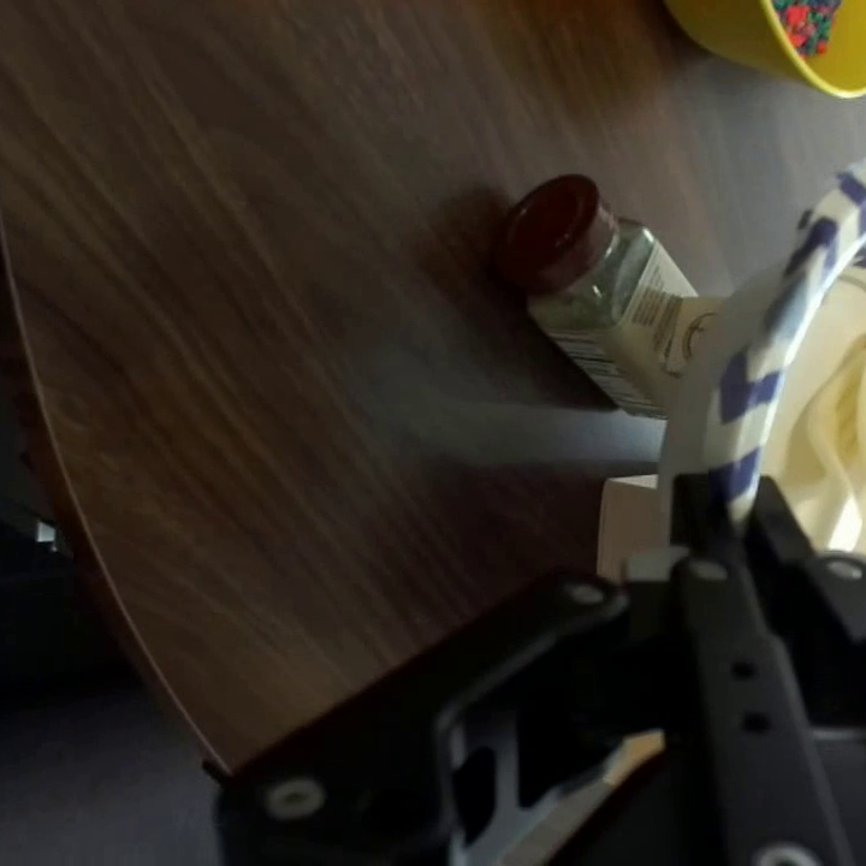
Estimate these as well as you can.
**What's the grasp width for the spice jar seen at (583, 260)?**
5.1 cm.

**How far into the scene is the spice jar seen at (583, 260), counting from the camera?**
29.9 cm.

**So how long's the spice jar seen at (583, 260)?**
7.6 cm.

